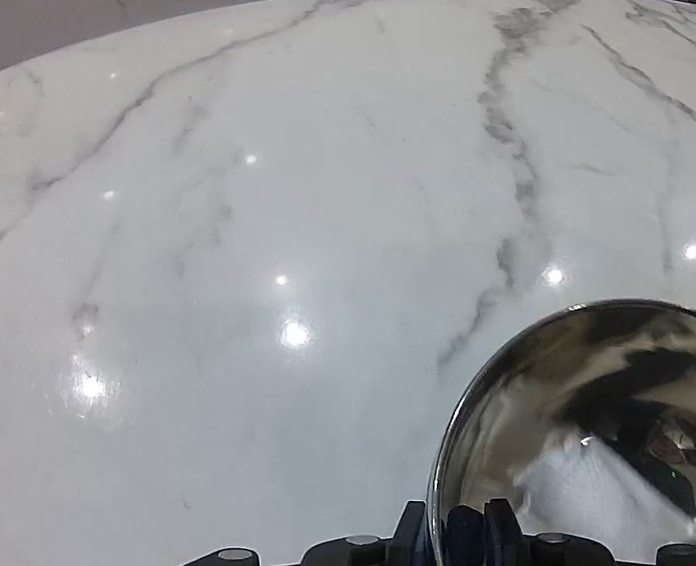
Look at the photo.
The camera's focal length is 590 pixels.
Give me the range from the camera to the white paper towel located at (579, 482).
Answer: 17.0cm
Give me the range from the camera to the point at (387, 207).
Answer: 26.6cm
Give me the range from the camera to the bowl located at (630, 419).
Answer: 17.5cm
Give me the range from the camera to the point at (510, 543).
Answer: 9.5cm
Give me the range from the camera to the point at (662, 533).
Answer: 15.8cm
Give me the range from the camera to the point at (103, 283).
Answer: 24.0cm
